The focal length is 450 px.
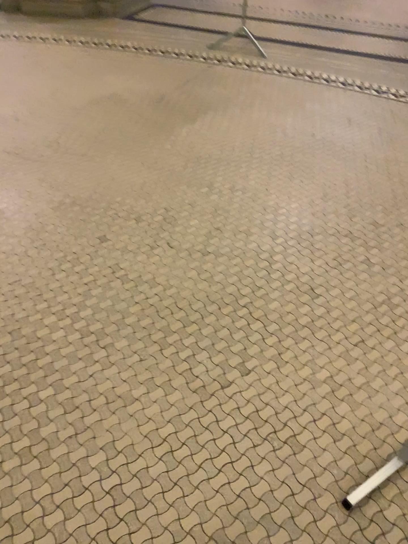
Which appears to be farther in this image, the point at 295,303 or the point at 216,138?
the point at 216,138

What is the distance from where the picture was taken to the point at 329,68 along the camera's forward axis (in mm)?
3578

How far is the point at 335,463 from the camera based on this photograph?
1240mm

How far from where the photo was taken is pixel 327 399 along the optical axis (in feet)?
4.55

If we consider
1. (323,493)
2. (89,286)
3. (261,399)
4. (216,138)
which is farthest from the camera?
(216,138)

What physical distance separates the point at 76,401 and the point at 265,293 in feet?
2.56

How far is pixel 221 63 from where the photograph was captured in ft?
11.9

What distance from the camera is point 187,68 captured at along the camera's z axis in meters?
3.56

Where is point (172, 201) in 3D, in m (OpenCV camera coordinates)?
(-0.15, -0.31, 2.17)

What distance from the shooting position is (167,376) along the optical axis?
4.73 feet

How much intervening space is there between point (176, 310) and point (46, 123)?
175 cm

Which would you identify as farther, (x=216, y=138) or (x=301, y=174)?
(x=216, y=138)

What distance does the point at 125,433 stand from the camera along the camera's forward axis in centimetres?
129

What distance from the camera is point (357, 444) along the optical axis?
1.28 meters

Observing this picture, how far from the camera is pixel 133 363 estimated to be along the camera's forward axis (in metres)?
1.48

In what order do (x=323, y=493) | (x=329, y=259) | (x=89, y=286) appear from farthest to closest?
(x=329, y=259)
(x=89, y=286)
(x=323, y=493)

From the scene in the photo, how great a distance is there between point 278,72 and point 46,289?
2.67 metres

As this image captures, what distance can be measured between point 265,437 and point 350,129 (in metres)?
2.14

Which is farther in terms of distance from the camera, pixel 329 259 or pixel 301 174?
pixel 301 174

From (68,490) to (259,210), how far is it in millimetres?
1420

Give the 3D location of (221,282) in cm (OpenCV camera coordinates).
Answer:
(7, 6, 176)

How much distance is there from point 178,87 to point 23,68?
49.1 inches

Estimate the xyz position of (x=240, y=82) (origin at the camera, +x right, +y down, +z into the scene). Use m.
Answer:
(0.27, -1.36, 3.33)
